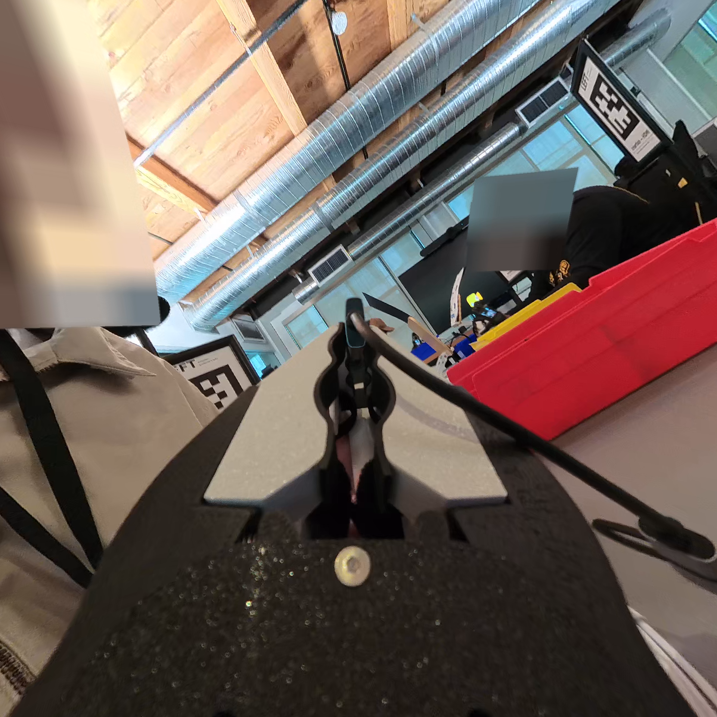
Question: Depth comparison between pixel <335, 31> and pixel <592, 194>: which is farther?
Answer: pixel <335, 31>

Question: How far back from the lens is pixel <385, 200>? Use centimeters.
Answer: 490.5 cm

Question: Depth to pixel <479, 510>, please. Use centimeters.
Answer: 6.2 cm

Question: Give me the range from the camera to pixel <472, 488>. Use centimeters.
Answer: 6.5 cm

